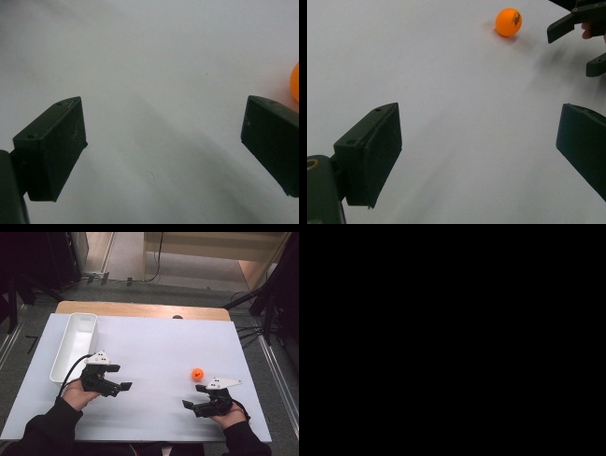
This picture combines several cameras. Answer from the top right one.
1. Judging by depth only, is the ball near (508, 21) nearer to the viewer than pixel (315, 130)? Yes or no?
no
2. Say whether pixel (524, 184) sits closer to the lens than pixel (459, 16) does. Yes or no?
yes
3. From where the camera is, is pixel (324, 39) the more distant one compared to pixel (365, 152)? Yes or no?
yes
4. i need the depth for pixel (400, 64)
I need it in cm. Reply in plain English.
Depth: 24.0 centimeters.
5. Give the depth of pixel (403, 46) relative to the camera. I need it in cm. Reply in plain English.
Close to 25.9 centimeters.
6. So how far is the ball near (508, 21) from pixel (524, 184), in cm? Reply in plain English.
The distance is about 22.6 centimeters.
